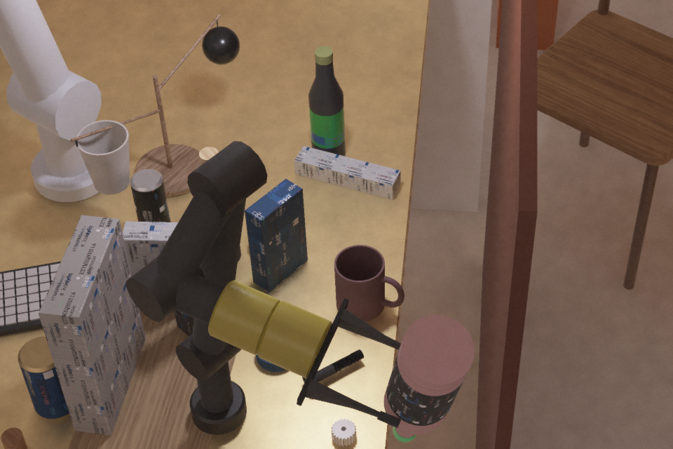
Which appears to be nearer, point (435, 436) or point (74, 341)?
point (74, 341)

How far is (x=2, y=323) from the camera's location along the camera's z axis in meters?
2.007

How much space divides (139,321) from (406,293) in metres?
1.378

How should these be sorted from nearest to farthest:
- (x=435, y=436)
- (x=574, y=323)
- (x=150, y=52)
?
(x=150, y=52) < (x=435, y=436) < (x=574, y=323)

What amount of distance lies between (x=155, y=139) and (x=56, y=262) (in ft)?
1.117

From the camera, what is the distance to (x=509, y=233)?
5.171ft

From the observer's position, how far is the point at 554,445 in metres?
2.908

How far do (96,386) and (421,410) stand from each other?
59.2 cm

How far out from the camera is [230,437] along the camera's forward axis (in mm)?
1863

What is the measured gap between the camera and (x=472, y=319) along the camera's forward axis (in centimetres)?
317.5

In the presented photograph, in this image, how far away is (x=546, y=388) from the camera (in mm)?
3021

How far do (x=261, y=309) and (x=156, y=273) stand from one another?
12.8 cm

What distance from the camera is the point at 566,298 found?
10.542 ft

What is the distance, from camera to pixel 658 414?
2.959 meters

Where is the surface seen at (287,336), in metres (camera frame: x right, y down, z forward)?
(-0.056, 0.126, 1.432)

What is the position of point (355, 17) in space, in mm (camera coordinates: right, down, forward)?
(39, -417, 2560)

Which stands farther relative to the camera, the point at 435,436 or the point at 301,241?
the point at 435,436

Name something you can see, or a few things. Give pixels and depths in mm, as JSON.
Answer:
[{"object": "cylinder", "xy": [13, 439], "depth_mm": 1829}, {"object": "box", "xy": [277, 235], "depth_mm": 1990}]
